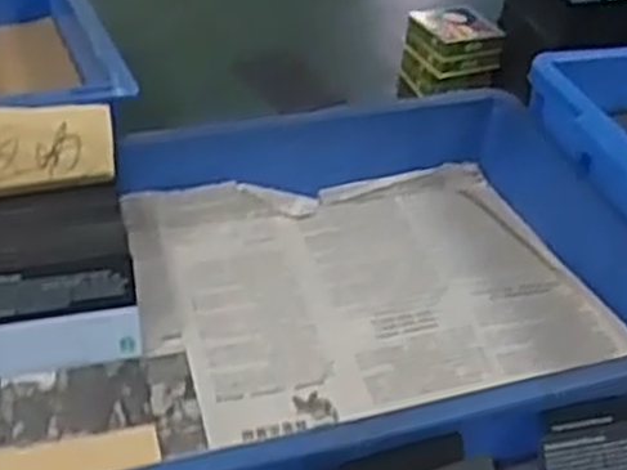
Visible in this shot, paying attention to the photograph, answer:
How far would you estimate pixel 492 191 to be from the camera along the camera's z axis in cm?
61.1

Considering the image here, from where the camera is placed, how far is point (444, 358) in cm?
49.6

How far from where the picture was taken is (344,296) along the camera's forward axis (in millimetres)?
537

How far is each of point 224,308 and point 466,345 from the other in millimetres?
130

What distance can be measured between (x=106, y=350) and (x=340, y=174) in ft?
0.614

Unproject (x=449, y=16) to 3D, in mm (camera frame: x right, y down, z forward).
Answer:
(101, -162, 725)

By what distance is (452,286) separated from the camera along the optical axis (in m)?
0.538

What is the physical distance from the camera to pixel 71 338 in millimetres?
487

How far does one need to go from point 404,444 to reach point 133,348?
0.519 feet

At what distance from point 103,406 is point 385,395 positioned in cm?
13.5

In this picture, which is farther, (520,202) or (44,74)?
(44,74)

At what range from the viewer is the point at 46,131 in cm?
52.1

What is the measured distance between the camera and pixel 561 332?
0.517 meters

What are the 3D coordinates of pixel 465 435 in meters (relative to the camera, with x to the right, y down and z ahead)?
(0.064, 0.085, 0.413)

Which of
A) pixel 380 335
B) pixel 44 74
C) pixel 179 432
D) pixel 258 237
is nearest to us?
pixel 179 432

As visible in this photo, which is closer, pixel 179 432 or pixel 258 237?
pixel 179 432

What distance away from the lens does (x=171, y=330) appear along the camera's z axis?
51.0 centimetres

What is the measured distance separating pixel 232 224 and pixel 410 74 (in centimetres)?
22.3

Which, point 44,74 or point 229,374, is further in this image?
point 44,74

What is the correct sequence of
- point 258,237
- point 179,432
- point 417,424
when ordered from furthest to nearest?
point 258,237, point 179,432, point 417,424

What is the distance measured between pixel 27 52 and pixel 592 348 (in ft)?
1.389

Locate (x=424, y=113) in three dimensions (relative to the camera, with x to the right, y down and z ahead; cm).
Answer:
(6.8, -7.4, 60.0)

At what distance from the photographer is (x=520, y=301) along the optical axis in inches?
20.79
